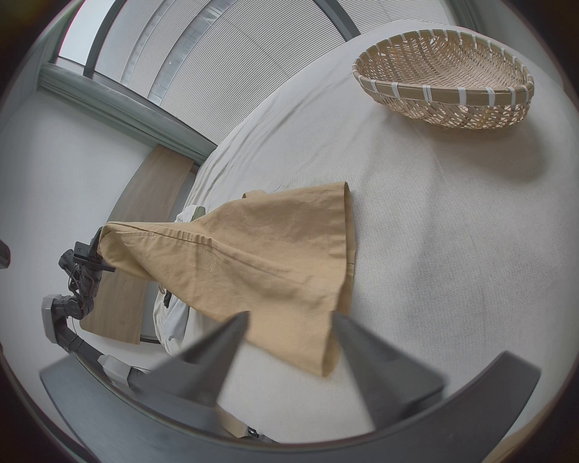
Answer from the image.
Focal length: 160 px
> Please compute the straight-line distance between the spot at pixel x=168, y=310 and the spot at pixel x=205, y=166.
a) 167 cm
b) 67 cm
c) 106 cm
c
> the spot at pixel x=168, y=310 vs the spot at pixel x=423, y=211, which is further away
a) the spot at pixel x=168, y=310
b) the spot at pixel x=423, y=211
a
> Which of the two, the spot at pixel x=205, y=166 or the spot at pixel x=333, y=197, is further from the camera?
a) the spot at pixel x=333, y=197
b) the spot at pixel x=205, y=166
b
